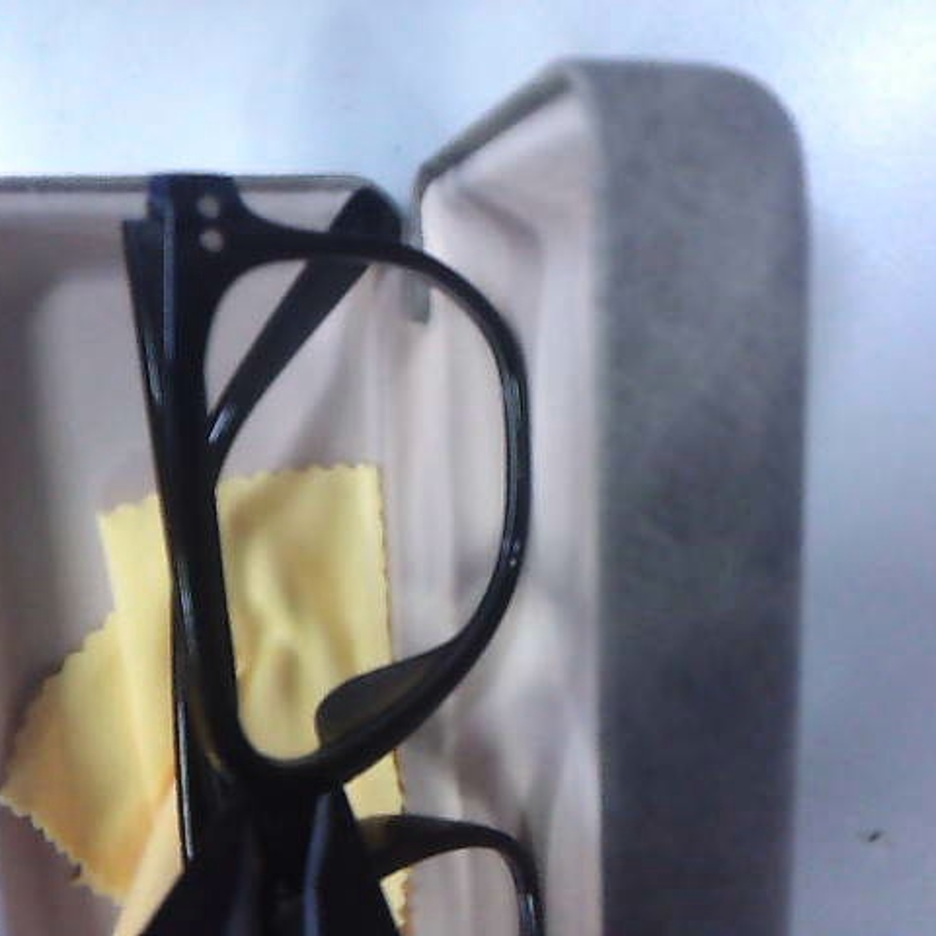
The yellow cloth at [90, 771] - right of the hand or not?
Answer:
Nope
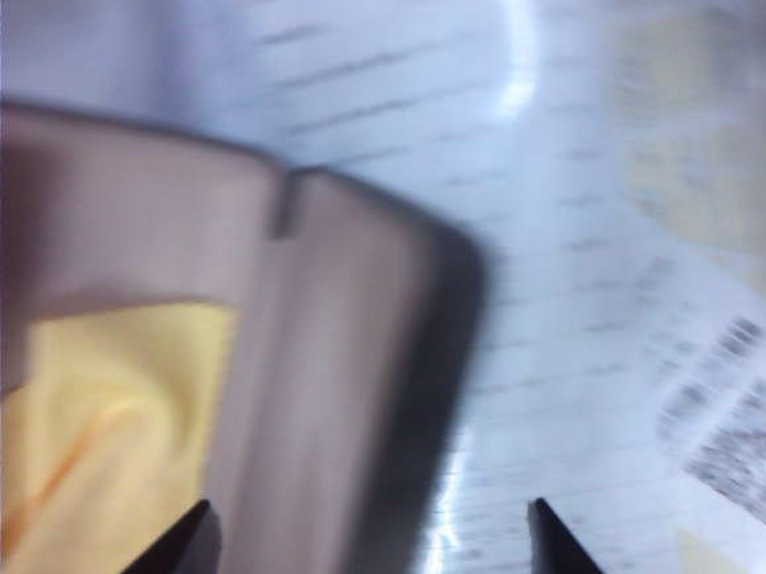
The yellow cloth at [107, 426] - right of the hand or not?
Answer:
Nope
